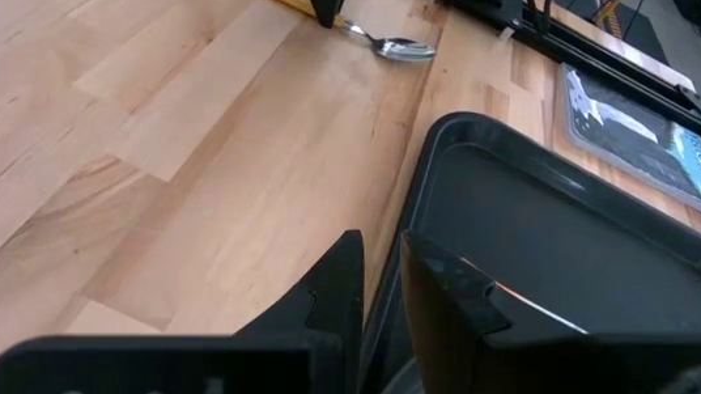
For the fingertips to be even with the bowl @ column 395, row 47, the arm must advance 35 cm.
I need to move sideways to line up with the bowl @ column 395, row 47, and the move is 4 cm right.
